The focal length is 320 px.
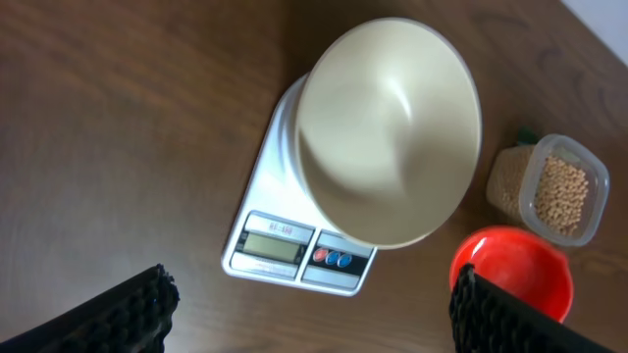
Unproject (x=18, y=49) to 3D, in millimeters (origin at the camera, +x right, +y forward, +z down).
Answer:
(-208, 220, -89)

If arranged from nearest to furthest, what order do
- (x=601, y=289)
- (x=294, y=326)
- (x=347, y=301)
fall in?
(x=294, y=326) → (x=347, y=301) → (x=601, y=289)

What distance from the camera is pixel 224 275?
0.30 m

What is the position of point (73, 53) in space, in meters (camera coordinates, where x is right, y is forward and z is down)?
(-0.179, 0.232, -0.091)

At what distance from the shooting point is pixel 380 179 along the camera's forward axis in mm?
306

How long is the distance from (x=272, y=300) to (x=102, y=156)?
0.657 feet

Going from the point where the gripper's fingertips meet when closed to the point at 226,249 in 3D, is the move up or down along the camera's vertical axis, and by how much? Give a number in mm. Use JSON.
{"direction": "down", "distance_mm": 31}

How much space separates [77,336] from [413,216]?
249mm

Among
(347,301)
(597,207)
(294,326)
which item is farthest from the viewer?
(597,207)

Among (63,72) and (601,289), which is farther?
(601,289)

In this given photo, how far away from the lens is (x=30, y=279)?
0.779 feet

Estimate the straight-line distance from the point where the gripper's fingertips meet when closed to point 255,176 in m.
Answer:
0.19

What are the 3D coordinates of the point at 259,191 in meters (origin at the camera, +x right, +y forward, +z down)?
(-0.050, 0.280, 0.013)

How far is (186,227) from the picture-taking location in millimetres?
279

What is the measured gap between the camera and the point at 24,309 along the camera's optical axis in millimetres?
238

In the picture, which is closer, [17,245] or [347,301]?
[17,245]

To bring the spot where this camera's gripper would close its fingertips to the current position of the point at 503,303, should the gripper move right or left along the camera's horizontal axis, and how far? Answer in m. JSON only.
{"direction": "right", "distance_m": 0.045}

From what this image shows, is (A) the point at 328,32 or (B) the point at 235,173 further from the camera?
(A) the point at 328,32

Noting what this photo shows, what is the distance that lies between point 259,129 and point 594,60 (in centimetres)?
54.9

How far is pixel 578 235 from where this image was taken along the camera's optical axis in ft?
1.36

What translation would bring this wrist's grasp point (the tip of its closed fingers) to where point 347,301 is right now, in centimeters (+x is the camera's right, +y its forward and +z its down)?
(3.6, 26.2, 10.6)

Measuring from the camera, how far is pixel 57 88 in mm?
231

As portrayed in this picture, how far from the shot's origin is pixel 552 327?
0.210ft

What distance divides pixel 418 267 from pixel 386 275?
0.05 m

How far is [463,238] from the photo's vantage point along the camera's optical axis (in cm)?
42.0

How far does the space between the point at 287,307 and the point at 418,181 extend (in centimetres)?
18.3

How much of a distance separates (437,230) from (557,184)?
0.574 feet
